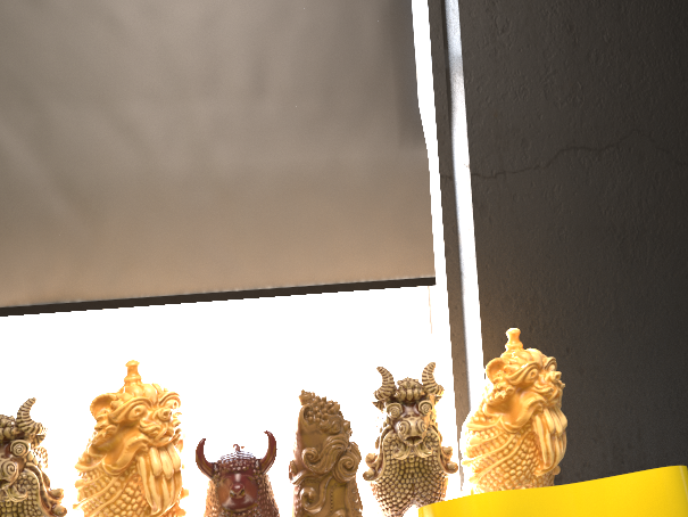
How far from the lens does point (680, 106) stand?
3.41 metres

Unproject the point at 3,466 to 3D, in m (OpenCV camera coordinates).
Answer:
(-0.85, 0.52, 2.60)

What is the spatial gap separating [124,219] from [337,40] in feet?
3.08

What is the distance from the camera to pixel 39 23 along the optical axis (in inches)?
129

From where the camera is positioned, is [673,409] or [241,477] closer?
[241,477]

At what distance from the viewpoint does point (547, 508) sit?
7.36ft

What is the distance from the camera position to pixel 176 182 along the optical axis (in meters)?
3.35

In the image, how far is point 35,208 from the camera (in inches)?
129

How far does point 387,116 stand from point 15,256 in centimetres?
130

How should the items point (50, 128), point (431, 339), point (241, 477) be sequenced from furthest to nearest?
point (431, 339) > point (50, 128) > point (241, 477)

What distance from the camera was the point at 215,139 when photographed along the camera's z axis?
11.1ft

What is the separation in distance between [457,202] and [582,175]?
43 cm

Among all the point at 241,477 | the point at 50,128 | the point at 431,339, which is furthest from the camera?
the point at 431,339

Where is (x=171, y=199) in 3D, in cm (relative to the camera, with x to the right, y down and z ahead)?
(-57, -19, 334)

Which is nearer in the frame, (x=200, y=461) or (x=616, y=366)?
(x=200, y=461)

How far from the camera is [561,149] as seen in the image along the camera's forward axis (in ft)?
11.0

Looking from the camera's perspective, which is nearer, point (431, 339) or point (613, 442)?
point (613, 442)

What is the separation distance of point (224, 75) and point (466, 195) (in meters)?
0.91

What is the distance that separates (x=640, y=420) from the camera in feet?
11.1

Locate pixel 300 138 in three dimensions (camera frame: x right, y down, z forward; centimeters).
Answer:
(-15, -41, 342)

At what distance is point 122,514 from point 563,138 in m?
1.82

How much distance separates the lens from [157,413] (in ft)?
8.67

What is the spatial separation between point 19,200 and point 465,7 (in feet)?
5.17
